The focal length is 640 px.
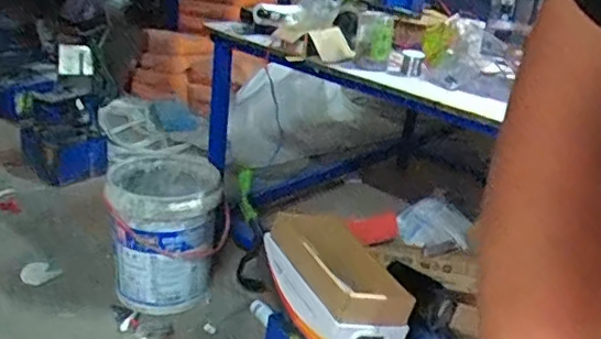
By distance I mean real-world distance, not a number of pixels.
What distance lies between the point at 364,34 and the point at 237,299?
81.2cm

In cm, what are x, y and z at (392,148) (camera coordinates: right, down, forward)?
(40.8, -9.5, 282.3)

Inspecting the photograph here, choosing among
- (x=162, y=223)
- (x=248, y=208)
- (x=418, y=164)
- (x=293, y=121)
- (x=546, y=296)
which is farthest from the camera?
(x=293, y=121)

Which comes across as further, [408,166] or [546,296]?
[408,166]

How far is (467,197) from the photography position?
2.395 m

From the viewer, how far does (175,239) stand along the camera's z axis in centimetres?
166.5

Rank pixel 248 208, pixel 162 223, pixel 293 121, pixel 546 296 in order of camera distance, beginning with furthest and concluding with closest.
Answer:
pixel 293 121 > pixel 248 208 > pixel 162 223 > pixel 546 296

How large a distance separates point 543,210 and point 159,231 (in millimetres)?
1398

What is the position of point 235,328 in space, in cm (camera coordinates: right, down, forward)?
(-17.9, 43.4, 173.5)

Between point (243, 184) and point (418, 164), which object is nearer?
point (243, 184)

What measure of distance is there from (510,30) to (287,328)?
84.4cm

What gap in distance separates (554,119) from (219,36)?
1.498 metres

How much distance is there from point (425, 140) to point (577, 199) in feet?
8.245

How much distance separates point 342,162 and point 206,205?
106.7cm

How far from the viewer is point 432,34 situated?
157.5cm

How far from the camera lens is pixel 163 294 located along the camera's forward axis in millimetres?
1707

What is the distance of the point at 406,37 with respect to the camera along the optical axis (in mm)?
1574

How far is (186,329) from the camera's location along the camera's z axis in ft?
5.595

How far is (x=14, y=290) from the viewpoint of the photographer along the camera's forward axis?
184.3 cm

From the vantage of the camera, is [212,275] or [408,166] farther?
[408,166]

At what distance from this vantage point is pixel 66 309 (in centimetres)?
179.4

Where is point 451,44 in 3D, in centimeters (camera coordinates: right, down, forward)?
(35.9, -29.6, 150.8)

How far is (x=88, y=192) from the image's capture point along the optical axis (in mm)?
2331
